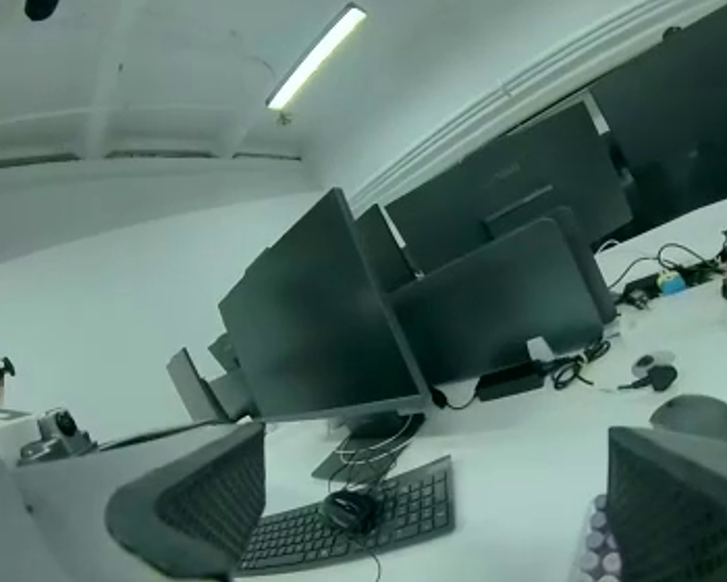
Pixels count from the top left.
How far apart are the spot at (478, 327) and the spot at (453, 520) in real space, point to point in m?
0.356m

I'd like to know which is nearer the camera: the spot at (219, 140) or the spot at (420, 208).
the spot at (420, 208)

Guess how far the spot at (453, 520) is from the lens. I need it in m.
0.313m

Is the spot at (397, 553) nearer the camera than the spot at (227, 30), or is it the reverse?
the spot at (397, 553)

